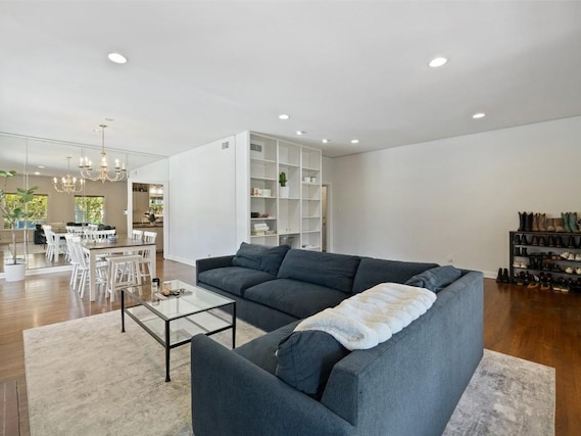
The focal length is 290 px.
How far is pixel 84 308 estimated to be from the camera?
362cm

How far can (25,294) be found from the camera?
167 inches

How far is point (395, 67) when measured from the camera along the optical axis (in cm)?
301

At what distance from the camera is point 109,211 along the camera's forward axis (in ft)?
23.2

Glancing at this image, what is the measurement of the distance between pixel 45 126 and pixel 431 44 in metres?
5.96

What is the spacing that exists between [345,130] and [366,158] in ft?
7.25

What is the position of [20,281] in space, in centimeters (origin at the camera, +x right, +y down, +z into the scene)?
(-480, 113, 504)

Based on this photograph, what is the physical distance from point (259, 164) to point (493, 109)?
158 inches

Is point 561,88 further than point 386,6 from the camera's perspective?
Yes

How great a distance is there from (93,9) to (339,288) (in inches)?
121

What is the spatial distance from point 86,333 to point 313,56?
141 inches

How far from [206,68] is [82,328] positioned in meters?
3.05

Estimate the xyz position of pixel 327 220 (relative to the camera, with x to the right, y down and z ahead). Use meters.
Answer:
(1.04, 0.06, 8.18)

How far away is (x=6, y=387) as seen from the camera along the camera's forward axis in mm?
2063

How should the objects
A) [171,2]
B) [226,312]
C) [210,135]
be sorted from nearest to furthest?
[171,2] → [226,312] → [210,135]

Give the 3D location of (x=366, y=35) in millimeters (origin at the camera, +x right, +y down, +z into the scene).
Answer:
(641, -1553, 2442)

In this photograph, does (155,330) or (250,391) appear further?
(155,330)

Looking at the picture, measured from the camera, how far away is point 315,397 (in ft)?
3.45

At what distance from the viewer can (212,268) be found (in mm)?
3809

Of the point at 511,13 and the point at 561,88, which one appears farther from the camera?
the point at 561,88

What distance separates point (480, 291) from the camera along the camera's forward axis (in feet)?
7.41

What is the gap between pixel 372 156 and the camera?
23.7 ft

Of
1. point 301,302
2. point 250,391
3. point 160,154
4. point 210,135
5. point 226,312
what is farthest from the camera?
point 160,154
